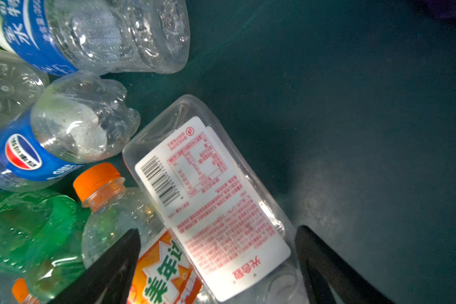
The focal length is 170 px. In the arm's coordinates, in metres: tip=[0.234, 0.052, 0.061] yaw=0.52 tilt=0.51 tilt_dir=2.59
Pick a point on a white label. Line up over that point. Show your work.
White label: pixel (213, 199)
Where the gripper would land: (212, 235)
Offset right in the image ≈ 0.000 m
Offset up in the image ≈ 0.018 m
Image right, in the arm's axes = (cos(yaw), sin(yaw)) = (cos(0.52), sin(0.52)) = (0.868, 0.497)
Image up, in the arm's axes = (-sin(yaw), cos(yaw)) = (-0.497, 0.868)
Move = offset right × image right + offset up × image up = 0.000 × (0.868, 0.497) + 0.018 × (-0.497, 0.868) = (-0.009, 0.016) m
Target = tip + move = (0.234, 0.052) + (-0.009, 0.016) = (0.225, 0.068) m
Distance to move = √((-0.009)² + 0.016²) = 0.018 m
Already lined up (within 0.02 m)? 0.018 < 0.02, so yes
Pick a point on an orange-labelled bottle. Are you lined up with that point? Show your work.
Orange-labelled bottle: pixel (163, 273)
Where the gripper would land: (212, 235)
Offset right in the image ≈ -0.029 m
Offset up in the image ≈ -0.022 m
Image right, in the arm's axes = (cos(yaw), sin(yaw)) = (cos(0.52), sin(0.52)) = (0.868, 0.497)
Image up, in the arm's axes = (-sin(yaw), cos(yaw)) = (-0.497, 0.868)
Move = offset right × image right + offset up × image up = -0.029 × (0.868, 0.497) + (-0.022) × (-0.497, 0.868) = (-0.014, -0.034) m
Target = tip + move = (0.234, 0.052) + (-0.014, -0.034) = (0.220, 0.018) m
Distance to move = √((-0.014)² + (-0.034)²) = 0.037 m
Lined up (within 0.02 m)? 0.037 ≥ 0.02, so no
